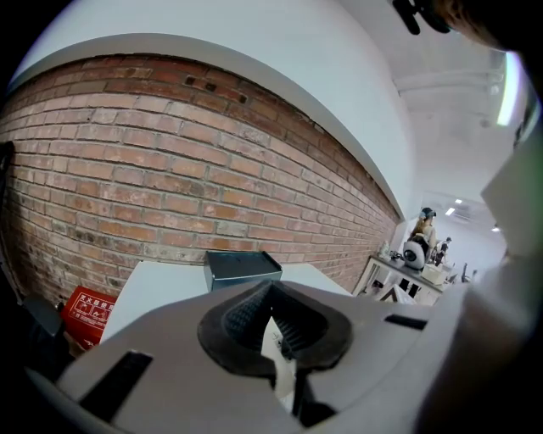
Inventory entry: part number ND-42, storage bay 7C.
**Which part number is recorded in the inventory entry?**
The recorded part number is ND-42.

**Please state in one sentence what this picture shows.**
The picture shows a wide-angle view past a gripper towards a dark, box-like container on a white table in front of a brick wall.

**Give me the range from the camera to pixel (378, 209). Use centimeters.**
113.3 cm.

**is the box at (242, 267) more distant from the lens than pixel (302, 206)**
No.

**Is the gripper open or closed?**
It appears slightly open.

**Report the depth value at pixel (245, 297). Use centimeters.**
7.2 cm.

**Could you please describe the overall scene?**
The scene is an indoor room seen through a fisheye lens, with a red brick wall beneath a white upper wall. A dark, box-like container rests on a white table, and a red box with white writing is to the left. On the right, a further part of the room contains a table with assorted equipment under bright ceiling lights.

